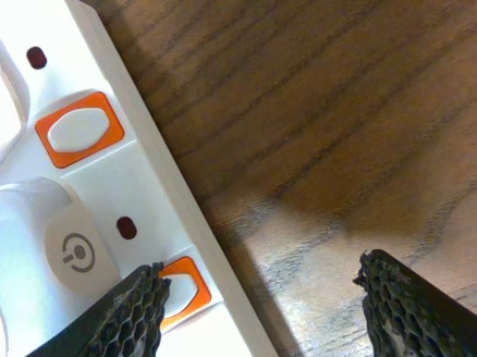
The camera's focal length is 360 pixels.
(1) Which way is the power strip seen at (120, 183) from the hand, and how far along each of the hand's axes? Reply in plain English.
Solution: Shift 3.6cm left, 2.3cm up and 1.6cm forward.
